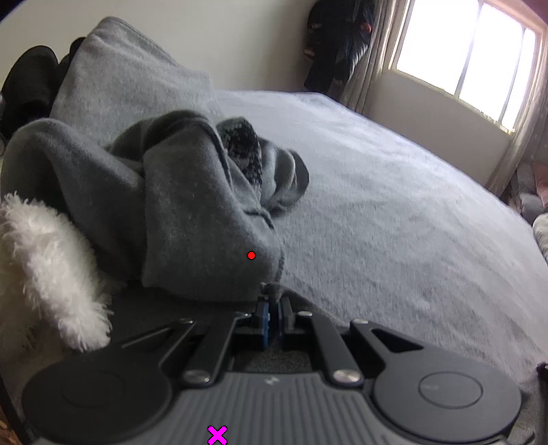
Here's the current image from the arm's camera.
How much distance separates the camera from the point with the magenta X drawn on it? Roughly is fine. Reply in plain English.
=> From where the picture was taken, the point with the magenta X drawn on it is about 0.04 metres away.
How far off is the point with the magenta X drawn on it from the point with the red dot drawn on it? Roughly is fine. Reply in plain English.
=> The straight-line distance between the point with the red dot drawn on it and the point with the magenta X drawn on it is 0.12 metres.
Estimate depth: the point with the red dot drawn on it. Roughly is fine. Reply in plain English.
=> The camera is separated from the point with the red dot drawn on it by 0.15 metres.
